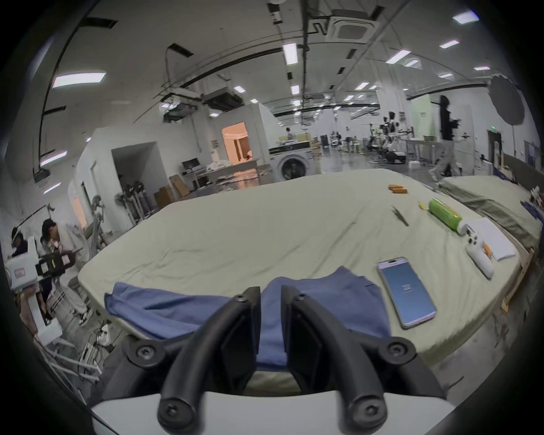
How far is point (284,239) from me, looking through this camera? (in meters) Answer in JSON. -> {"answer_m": 0.47}
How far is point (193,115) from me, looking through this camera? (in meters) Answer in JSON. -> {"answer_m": 5.63}
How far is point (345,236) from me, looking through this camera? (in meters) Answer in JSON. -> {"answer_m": 0.41}
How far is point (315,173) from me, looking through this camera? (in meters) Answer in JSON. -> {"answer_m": 2.18}
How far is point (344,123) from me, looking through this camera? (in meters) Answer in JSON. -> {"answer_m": 6.39}
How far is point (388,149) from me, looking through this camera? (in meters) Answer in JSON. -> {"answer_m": 3.68}
